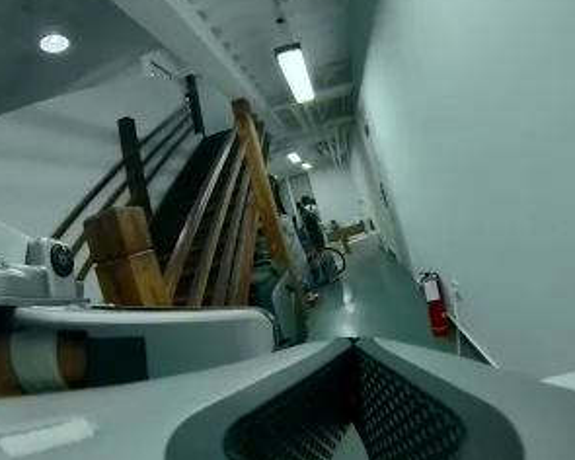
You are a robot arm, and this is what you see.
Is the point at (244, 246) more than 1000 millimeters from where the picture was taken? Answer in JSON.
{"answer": true}
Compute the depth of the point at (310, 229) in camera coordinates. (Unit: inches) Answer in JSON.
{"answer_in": 148.9}
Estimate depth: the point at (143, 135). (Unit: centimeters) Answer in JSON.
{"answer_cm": 343.7}
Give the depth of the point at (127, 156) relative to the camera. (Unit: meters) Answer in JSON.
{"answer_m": 3.097}
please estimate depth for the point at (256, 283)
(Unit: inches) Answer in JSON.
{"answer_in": 88.3}
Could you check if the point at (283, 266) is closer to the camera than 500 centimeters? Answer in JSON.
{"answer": true}
